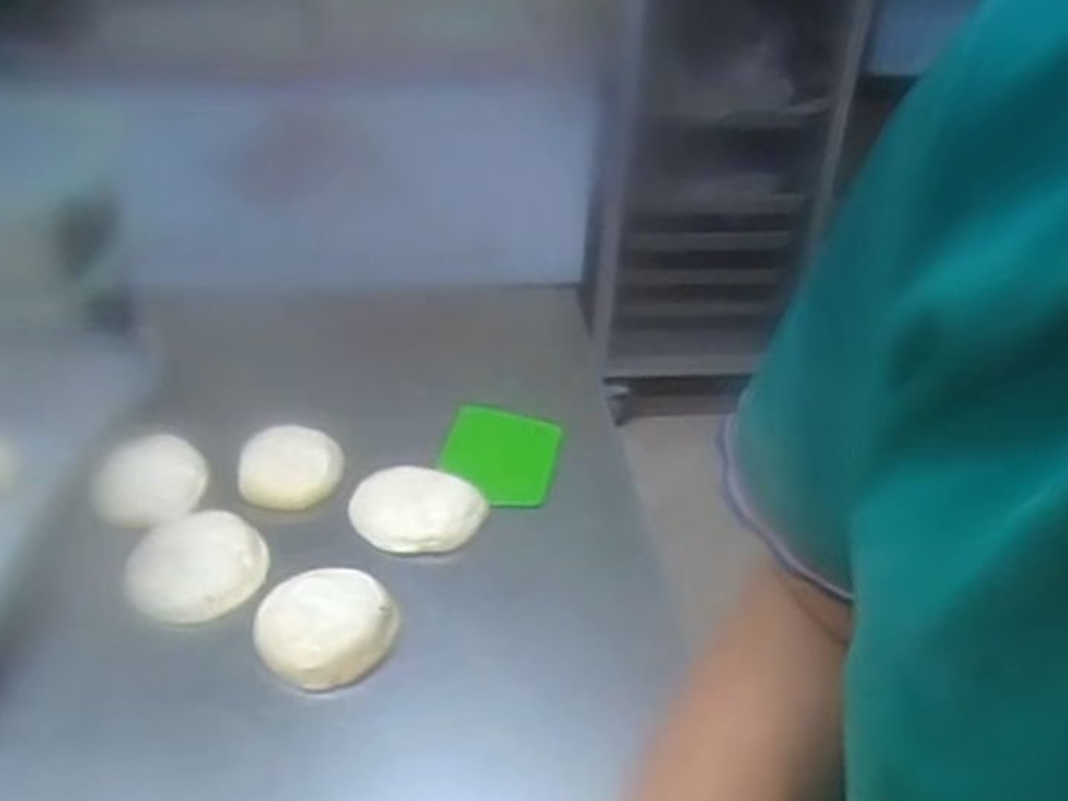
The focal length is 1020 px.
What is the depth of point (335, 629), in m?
0.643
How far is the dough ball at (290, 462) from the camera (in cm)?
80.1
